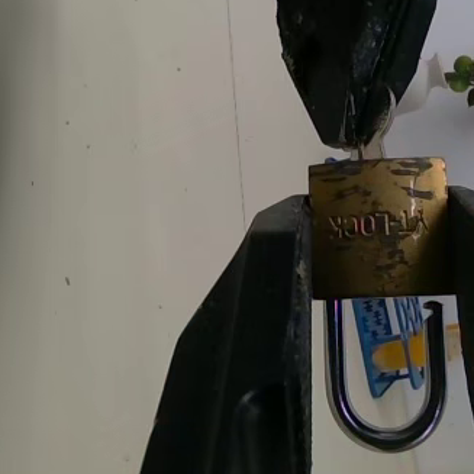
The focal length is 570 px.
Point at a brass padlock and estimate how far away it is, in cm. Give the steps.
Pixel: (379, 209)
Endpoints: (377, 159), (383, 295)
Apparent span = √((383 - 377)² + (295 - 159)²) = 136 px
Actual span ≈ 2.3 cm
Depth = focal length · actual span / apparent span = 570 · 2.3 / 136 = 9.6 cm
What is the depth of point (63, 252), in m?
0.21
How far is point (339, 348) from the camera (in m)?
0.11
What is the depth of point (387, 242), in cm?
9.6
